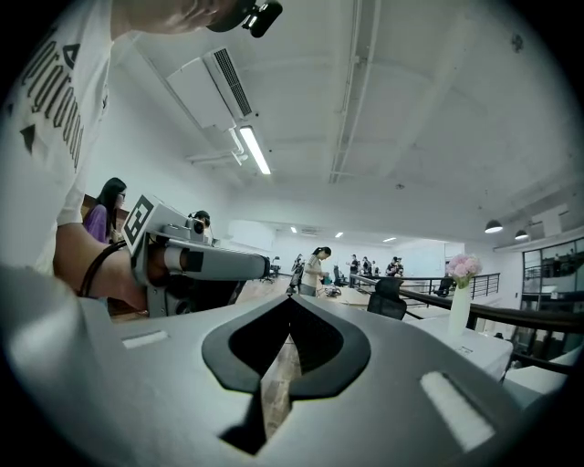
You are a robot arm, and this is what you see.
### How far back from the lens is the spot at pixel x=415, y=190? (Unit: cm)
318.3 centimetres

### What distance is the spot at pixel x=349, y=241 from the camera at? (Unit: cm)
533.9 centimetres

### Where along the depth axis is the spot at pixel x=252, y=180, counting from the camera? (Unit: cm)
391.5 centimetres

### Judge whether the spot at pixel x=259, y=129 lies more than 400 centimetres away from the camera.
nope

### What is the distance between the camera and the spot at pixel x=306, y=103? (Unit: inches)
64.7 inches

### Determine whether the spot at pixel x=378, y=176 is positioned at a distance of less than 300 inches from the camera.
yep

